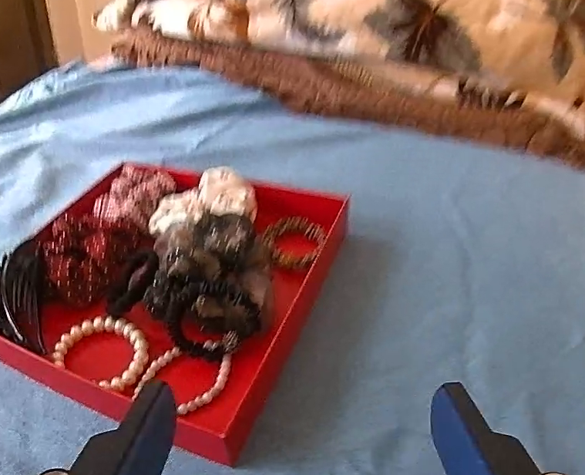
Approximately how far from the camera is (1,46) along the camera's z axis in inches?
39.40

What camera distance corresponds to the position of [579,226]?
0.405 m

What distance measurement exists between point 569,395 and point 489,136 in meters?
0.379

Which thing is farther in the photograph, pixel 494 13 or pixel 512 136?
pixel 512 136

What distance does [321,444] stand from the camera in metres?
0.248

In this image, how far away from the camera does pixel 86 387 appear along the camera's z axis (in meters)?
0.249

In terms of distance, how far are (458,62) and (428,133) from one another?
4.19 inches

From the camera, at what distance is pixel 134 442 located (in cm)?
8.5

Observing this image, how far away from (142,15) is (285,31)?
33.5 centimetres

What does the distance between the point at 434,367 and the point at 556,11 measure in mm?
433

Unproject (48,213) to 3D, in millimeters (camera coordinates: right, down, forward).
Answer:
(-256, -28, 450)

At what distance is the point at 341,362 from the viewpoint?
29.9cm

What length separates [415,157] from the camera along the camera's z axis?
1.723ft

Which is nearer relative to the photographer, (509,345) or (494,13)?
(509,345)

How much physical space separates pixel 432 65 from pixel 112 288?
42.6cm

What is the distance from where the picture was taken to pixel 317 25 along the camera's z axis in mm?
556

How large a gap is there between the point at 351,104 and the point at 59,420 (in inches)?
19.83

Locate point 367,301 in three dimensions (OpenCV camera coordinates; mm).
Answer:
(55, 47, 344)

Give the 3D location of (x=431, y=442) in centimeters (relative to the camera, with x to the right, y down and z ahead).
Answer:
(7.9, 11.7, 24.5)

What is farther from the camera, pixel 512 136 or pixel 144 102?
pixel 144 102

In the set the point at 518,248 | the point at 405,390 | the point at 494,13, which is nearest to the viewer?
the point at 405,390

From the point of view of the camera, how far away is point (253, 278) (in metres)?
0.318

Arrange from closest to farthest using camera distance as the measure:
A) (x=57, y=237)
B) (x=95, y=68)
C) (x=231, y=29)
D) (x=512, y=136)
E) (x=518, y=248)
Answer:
(x=57, y=237) < (x=518, y=248) < (x=512, y=136) < (x=231, y=29) < (x=95, y=68)
